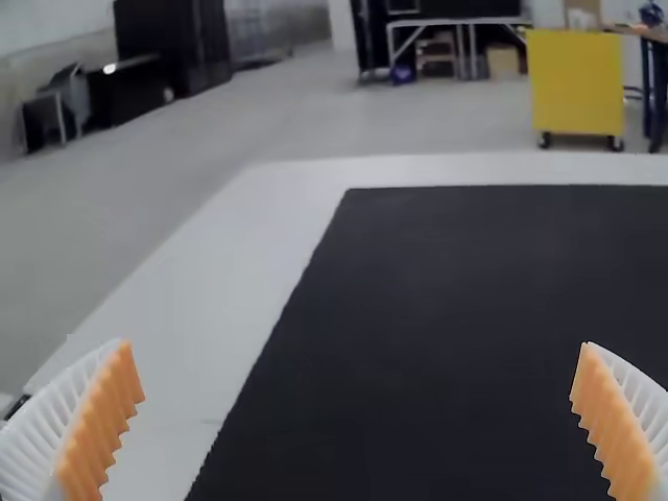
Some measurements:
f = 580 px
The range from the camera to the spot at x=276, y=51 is 7.01 metres.
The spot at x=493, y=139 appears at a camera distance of 3.70 metres.
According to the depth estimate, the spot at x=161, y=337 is 0.55 metres from the camera.
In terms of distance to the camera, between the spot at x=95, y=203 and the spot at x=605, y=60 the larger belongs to the spot at x=95, y=203.
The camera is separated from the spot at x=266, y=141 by 4.22 metres.
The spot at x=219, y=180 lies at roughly 3.48 metres from the camera.
